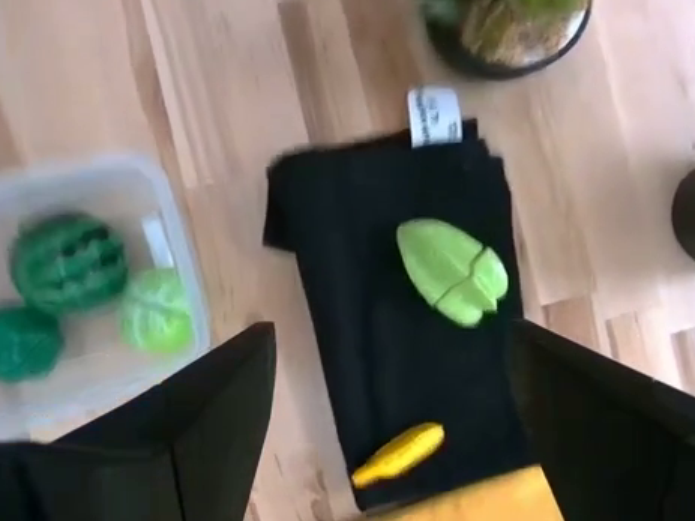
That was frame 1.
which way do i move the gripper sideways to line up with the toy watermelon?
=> left
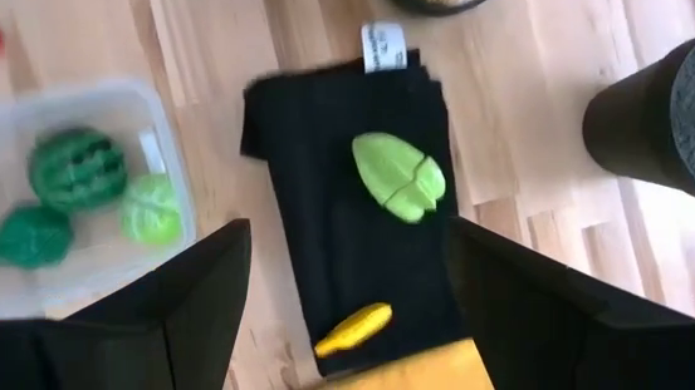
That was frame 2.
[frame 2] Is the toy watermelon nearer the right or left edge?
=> left
